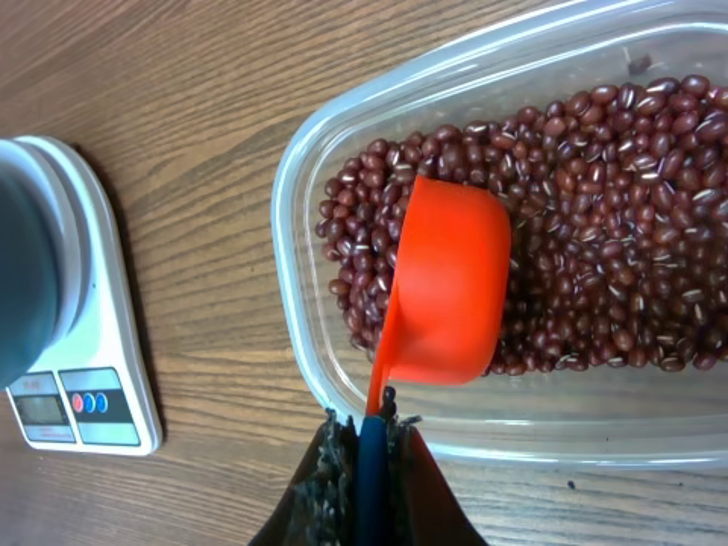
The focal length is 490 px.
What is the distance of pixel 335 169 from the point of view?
0.562ft

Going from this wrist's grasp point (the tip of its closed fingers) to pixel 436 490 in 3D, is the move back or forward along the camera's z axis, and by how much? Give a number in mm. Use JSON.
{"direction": "back", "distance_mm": 29}

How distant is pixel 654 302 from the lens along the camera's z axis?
0.15 metres

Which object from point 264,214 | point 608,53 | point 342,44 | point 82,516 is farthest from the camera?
point 82,516

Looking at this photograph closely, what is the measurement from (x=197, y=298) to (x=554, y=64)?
238 mm

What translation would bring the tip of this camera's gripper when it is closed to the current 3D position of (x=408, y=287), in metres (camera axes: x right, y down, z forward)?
(0.008, -0.031, 0.035)

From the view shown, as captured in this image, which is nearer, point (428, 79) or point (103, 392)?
point (428, 79)

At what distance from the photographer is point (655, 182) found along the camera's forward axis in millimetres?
146

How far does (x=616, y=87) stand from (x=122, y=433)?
33.7 cm

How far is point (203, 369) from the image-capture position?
0.30m

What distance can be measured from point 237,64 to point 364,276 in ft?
0.52

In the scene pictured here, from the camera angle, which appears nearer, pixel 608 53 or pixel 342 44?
pixel 608 53

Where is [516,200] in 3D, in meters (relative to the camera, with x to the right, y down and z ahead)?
(0.053, -0.025, 0.167)

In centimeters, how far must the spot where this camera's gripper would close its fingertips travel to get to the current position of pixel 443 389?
13.7

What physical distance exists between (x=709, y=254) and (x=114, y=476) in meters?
0.39

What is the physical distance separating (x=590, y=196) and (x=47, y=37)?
377mm

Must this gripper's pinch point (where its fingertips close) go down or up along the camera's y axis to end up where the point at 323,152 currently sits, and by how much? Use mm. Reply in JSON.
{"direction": "up", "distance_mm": 75}

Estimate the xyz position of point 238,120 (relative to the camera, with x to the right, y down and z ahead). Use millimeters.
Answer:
(-67, -83, 269)

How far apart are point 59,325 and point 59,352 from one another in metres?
0.04

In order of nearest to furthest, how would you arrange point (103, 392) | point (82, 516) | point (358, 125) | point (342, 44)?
1. point (358, 125)
2. point (342, 44)
3. point (103, 392)
4. point (82, 516)

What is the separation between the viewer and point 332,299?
0.18 meters

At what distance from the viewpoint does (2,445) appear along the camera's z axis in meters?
0.45

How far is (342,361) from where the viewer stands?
176mm

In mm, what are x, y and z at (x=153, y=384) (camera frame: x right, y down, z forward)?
(-138, 74, 330)

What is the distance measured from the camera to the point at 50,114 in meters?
0.36

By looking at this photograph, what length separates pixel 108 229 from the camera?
0.31m

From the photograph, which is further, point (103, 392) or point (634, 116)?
point (103, 392)
